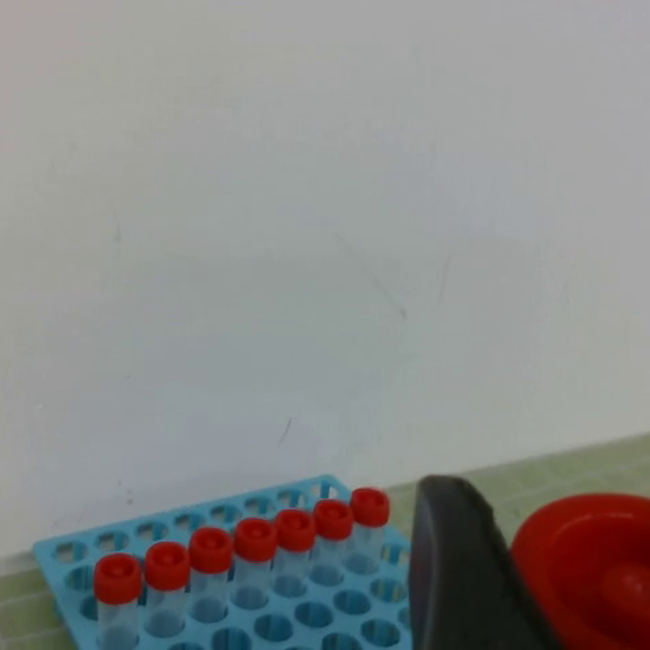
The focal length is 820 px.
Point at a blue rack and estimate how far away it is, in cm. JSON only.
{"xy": [355, 615], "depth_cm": 59.9}
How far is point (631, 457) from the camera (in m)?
0.99
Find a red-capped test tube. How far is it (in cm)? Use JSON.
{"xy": [211, 547], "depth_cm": 56.7}
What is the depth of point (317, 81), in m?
0.62
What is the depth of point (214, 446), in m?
0.71
